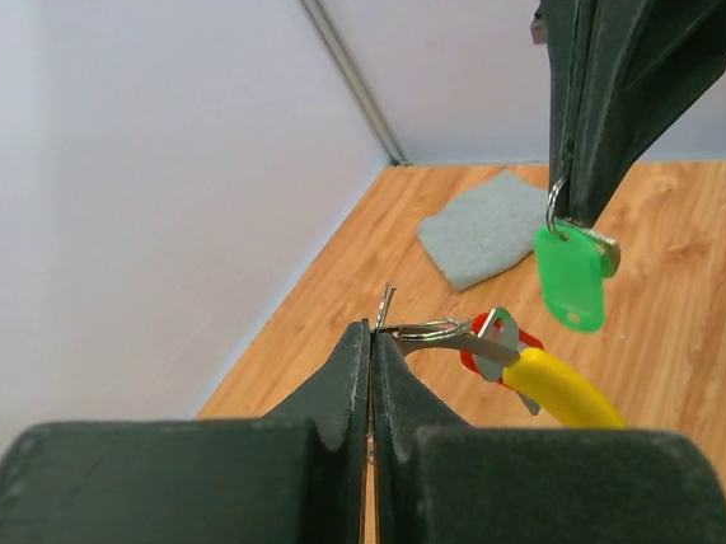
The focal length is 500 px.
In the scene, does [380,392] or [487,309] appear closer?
[380,392]

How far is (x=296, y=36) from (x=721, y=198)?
695 millimetres

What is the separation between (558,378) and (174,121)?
28.64 inches

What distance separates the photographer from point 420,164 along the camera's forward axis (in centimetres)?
105.2

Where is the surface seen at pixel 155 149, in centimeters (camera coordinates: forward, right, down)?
(72.3, -30.0, -17.7)

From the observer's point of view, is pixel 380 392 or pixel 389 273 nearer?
pixel 380 392

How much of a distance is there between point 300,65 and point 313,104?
0.229ft

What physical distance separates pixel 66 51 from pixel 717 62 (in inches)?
28.06

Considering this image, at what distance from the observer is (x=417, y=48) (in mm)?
830

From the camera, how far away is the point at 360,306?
78.0cm

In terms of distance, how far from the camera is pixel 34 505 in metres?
0.03

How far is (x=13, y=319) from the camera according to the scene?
2.057ft

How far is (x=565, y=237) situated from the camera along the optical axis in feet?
0.47

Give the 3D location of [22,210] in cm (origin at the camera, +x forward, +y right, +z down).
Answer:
(61.9, -42.3, -7.6)

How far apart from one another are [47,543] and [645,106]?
6.87 inches

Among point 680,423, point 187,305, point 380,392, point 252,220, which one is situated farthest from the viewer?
point 252,220

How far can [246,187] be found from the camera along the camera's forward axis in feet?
2.73

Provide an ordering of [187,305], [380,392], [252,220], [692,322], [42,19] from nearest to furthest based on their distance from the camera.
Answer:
[380,392], [692,322], [42,19], [187,305], [252,220]

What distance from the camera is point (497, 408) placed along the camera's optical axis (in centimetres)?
55.1

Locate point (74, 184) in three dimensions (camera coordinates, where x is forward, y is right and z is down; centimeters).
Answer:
(65.7, -38.0, -11.4)

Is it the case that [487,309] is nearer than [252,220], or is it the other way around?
[487,309]

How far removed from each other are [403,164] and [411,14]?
0.32m

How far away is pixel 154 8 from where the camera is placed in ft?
2.28
